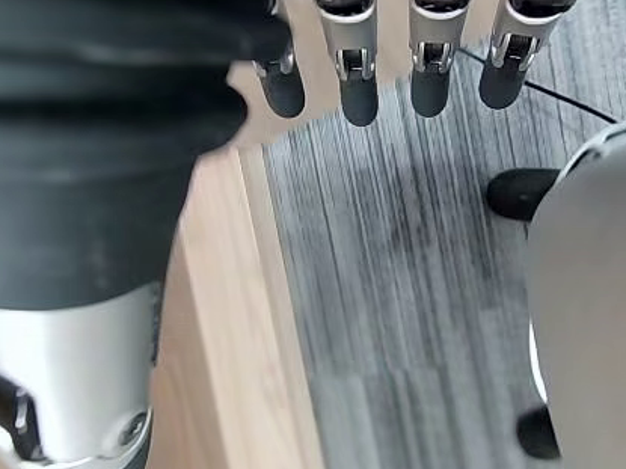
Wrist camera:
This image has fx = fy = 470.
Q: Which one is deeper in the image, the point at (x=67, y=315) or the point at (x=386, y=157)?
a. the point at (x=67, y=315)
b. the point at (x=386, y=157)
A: b. the point at (x=386, y=157)
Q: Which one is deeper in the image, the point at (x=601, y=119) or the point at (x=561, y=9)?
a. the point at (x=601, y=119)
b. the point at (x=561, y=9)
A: a. the point at (x=601, y=119)
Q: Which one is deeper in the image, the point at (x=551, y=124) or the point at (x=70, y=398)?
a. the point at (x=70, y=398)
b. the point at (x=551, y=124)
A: b. the point at (x=551, y=124)
